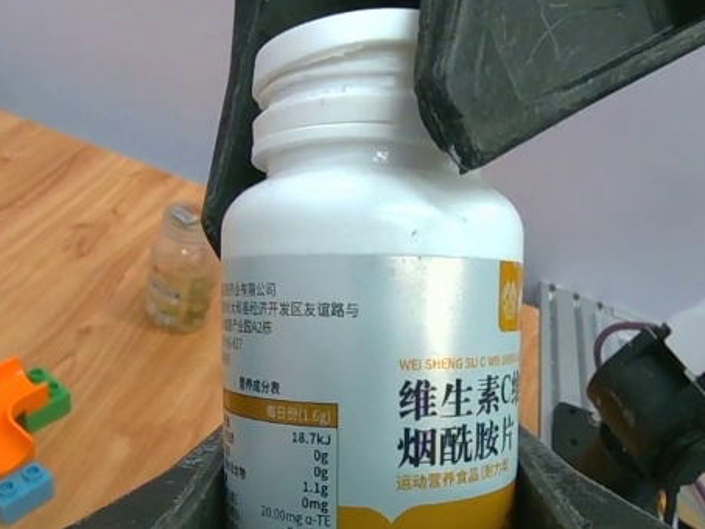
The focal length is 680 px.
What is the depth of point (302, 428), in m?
0.094
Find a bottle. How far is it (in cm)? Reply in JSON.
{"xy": [371, 238], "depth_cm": 9.0}
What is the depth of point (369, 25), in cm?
9.2
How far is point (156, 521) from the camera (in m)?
0.087
